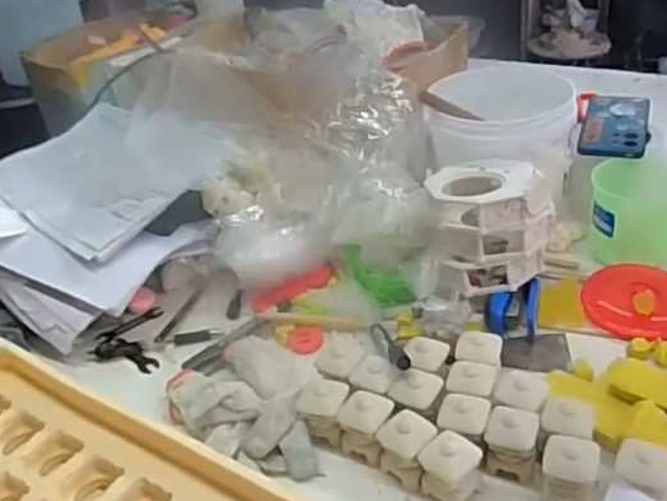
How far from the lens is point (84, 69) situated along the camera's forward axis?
3.530 ft

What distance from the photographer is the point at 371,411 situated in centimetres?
60.7

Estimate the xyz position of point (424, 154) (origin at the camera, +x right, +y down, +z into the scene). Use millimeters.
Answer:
(109, -114, 842)

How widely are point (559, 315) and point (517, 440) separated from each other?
214 millimetres

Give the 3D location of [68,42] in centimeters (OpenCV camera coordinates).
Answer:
(-42.0, -33.1, 116.1)

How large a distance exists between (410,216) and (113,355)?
35.4 cm

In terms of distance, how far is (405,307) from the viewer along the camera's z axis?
2.492ft

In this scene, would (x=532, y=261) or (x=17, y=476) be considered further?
(x=532, y=261)

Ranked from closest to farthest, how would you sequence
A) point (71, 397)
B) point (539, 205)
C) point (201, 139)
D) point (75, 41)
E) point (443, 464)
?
1. point (443, 464)
2. point (71, 397)
3. point (539, 205)
4. point (201, 139)
5. point (75, 41)

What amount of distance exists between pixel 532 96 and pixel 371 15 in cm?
28.6

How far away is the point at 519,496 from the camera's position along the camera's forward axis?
1.859ft

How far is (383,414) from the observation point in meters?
0.603

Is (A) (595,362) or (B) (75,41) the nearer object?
(A) (595,362)

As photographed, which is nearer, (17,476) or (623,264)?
(17,476)

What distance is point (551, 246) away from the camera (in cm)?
83.2

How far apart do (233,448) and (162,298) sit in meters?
0.283

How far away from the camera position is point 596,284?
0.760 m

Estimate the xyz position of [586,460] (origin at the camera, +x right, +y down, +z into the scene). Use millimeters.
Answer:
(195, 161, 543)

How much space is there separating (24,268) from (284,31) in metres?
0.483

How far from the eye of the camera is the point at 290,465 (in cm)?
62.3

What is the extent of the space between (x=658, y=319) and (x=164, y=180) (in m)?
0.577

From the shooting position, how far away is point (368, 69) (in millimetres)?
814

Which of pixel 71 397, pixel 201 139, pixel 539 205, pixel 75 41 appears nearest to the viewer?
pixel 71 397
